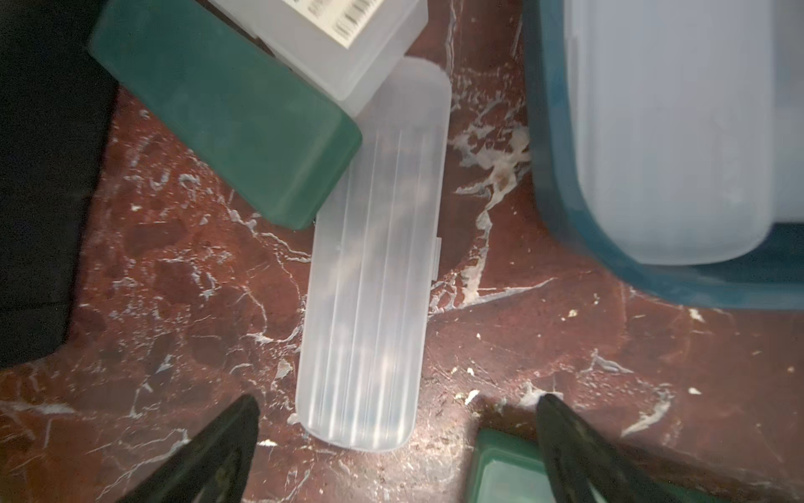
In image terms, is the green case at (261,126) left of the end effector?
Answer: Yep.
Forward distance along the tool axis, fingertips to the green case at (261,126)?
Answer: 0.104 m.
